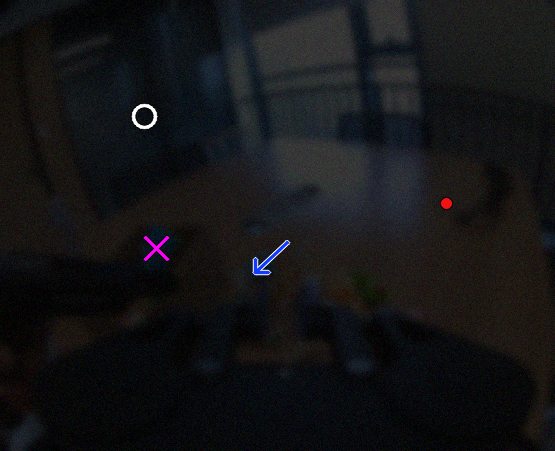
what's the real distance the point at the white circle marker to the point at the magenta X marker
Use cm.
223.5 centimeters
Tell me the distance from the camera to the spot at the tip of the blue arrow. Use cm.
39.4 centimeters
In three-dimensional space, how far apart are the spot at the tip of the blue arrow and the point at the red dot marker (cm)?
44.5 centimeters
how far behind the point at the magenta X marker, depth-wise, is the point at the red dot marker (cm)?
32.1 centimeters
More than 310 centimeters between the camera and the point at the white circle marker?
no
